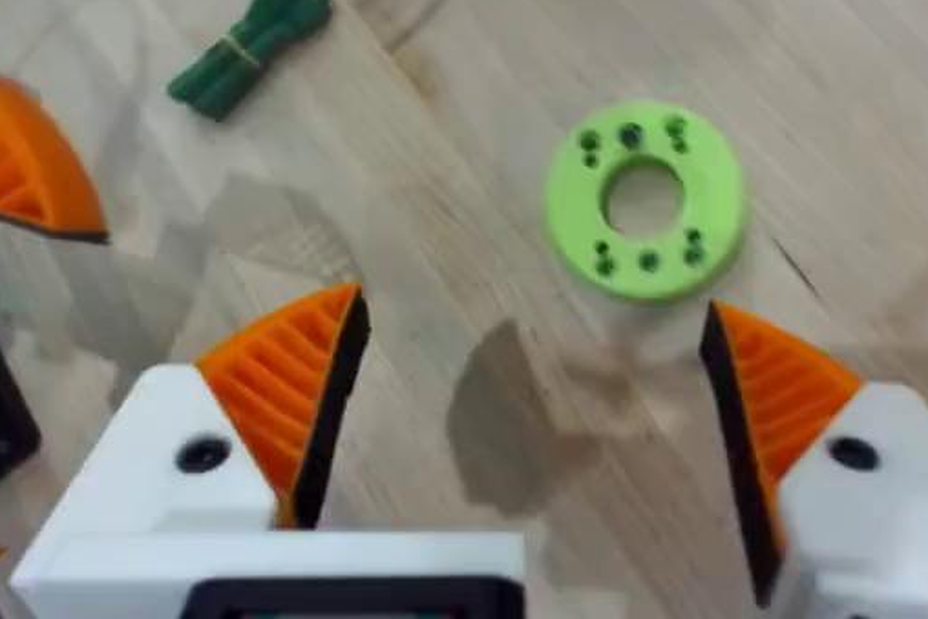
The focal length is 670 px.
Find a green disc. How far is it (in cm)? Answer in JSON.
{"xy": [643, 199], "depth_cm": 31.8}
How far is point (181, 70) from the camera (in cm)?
39.6
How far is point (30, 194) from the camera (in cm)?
18.7
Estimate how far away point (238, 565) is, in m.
0.11
